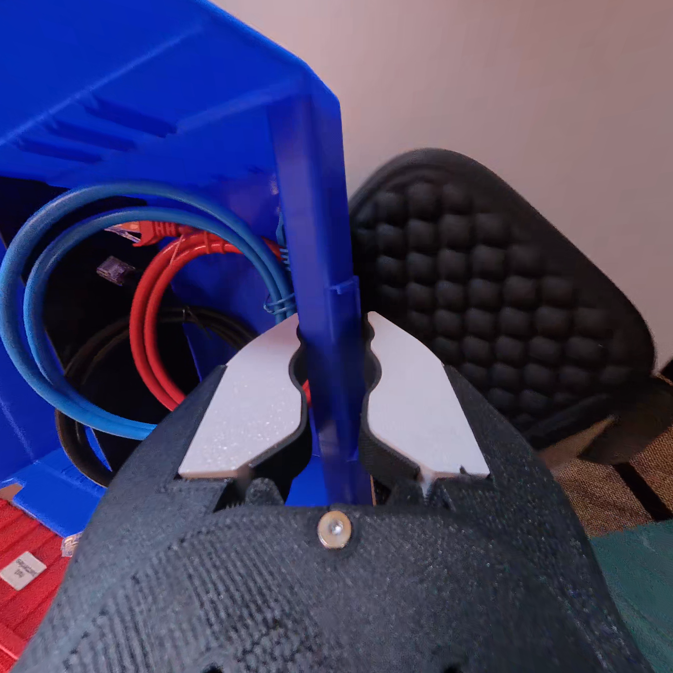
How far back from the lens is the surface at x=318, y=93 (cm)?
approximately 8.6 cm
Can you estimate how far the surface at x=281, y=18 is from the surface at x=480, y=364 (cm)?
approximately 21.1 cm
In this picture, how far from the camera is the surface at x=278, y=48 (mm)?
approximately 72 mm
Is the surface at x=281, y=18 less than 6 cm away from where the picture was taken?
no
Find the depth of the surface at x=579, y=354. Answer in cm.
approximately 14.3 cm
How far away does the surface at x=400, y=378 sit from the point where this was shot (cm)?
approximately 8.9 cm
